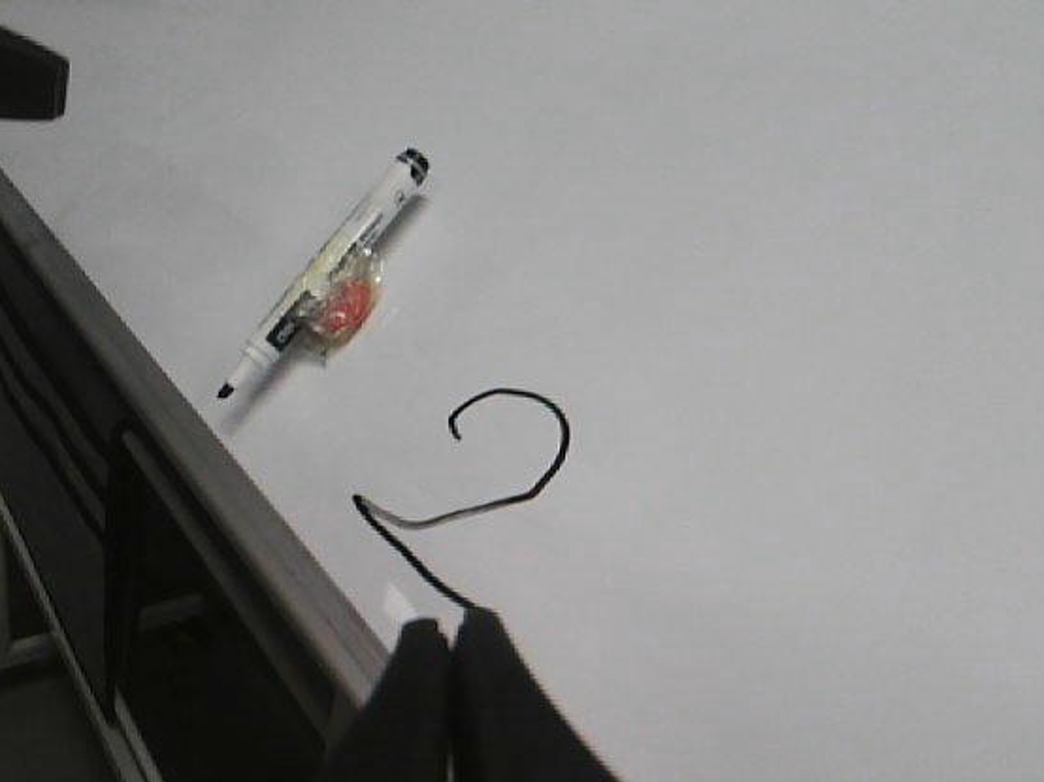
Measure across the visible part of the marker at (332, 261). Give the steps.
Actual span ~ 13.4 cm
Edges: (220, 398), (421, 155)
Apparent span = sqrt((421 - 220)**2 + (398 - 155)**2) = 315 px
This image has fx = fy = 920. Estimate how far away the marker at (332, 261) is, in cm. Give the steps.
Distance = focal length * actual span / apparent span = 920 * 13.4 / 315 = 39.1 cm
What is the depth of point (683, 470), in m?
0.295
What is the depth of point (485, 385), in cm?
34.9
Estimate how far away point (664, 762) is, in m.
0.256
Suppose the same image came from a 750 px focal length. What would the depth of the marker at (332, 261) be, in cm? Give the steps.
Distance = focal length * actual span / apparent span = 750 * 13.4 / 315 = 31.9 cm
